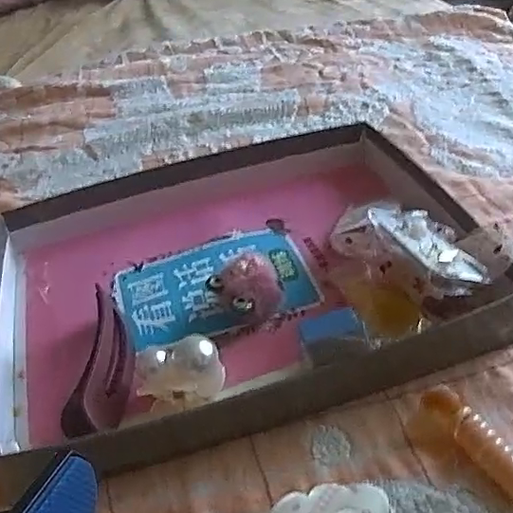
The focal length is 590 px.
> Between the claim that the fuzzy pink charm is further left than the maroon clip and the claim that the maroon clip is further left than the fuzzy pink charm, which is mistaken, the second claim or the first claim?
the first claim
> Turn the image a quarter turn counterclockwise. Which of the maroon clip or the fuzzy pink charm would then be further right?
the maroon clip
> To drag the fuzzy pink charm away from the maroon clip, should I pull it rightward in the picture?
yes
